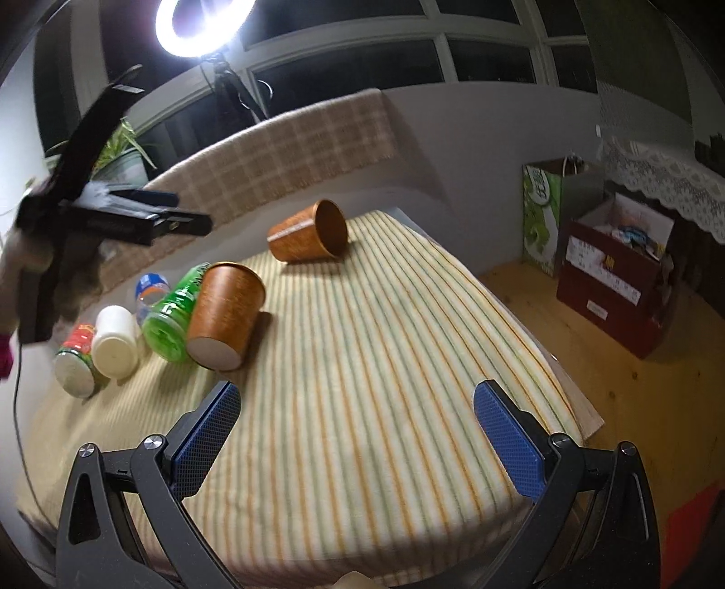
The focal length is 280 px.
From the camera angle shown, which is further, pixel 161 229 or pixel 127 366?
pixel 127 366

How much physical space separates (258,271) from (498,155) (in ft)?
1.64

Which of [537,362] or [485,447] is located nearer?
[485,447]

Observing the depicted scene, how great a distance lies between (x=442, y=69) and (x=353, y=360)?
4.578 ft

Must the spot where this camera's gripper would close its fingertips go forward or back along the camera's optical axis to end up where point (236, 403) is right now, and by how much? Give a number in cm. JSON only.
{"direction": "back", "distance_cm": 2.6}

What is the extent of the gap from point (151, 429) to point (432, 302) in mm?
283

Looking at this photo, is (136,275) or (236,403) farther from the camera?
(136,275)

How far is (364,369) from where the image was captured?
0.19 m

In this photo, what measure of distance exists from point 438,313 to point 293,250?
18.7 cm

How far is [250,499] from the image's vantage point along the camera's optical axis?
12.9 cm

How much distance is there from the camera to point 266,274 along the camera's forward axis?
0.35m

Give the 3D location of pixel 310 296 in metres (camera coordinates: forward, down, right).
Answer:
(0.284, -0.005, -0.047)

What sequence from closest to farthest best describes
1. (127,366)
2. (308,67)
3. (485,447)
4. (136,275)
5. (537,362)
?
(485,447) → (537,362) → (127,366) → (136,275) → (308,67)

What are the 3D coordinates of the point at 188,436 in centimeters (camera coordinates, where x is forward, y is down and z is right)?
(6.8, 4.2, -5.2)

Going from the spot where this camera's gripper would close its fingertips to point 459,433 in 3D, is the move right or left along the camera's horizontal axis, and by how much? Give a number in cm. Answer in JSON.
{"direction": "right", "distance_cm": 5.7}

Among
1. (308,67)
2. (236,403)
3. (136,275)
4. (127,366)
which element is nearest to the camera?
(236,403)

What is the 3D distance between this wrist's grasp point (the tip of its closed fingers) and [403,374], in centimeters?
6.1

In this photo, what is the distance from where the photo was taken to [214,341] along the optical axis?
0.20 meters

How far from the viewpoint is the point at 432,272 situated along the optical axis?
0.26 metres

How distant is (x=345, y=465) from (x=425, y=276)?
18.1 centimetres

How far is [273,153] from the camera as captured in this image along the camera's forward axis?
0.37m

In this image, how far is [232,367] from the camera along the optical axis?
22.1 centimetres

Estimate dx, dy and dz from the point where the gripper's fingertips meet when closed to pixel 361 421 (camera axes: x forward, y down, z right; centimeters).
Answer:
(3.2, 3.7, 0.2)

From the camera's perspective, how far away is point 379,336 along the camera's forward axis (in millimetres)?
215

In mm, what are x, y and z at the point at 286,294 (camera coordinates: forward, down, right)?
(299, -7, -77)

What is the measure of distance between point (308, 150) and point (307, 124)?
0.04m

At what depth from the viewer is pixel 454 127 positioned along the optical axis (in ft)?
1.33
